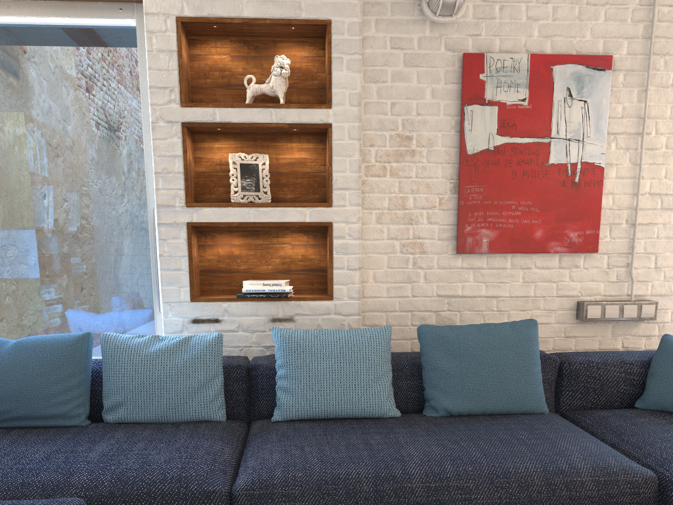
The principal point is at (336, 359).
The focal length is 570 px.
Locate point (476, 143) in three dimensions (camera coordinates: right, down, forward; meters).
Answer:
(0.69, -1.07, 2.84)

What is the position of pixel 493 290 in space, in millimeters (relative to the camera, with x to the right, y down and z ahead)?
(823, -359, 3010)

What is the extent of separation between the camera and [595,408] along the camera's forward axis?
2.68 meters

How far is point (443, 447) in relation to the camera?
6.76 feet

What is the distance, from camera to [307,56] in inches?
108

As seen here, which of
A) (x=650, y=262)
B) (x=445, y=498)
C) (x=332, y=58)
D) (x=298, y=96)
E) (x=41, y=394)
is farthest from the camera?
(x=650, y=262)

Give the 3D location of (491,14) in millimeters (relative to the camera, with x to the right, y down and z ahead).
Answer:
(746, -1664, 2763)

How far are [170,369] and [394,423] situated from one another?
3.14 ft

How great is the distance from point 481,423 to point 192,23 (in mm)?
2154

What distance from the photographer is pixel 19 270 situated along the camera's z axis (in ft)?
9.59

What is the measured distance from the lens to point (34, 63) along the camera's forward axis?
9.05ft

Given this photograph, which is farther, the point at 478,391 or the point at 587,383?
the point at 587,383

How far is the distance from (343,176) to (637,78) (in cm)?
158

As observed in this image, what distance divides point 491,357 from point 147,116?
6.52 ft

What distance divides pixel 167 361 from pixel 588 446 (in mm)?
1678

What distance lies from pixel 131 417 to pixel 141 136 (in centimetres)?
143

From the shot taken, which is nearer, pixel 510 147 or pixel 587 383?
pixel 587 383

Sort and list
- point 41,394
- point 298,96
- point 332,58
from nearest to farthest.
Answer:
1. point 41,394
2. point 332,58
3. point 298,96

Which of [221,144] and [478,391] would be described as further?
[221,144]

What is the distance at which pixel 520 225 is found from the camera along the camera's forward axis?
2.92 metres

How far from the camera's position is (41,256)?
9.58 ft

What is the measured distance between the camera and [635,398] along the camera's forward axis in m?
2.67

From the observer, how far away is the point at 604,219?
298 centimetres
